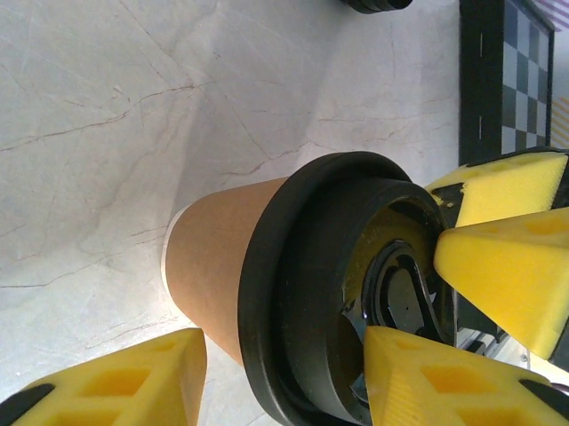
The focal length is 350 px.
- Going straight, would the gripper go more than 5 cm wide of the lid at pixel 356,293? Answer yes or no.
- no
- Is the takeout coffee at pixel 231,257 positioned on the right or on the left of the lid at pixel 356,293, as seen in the image?
- left
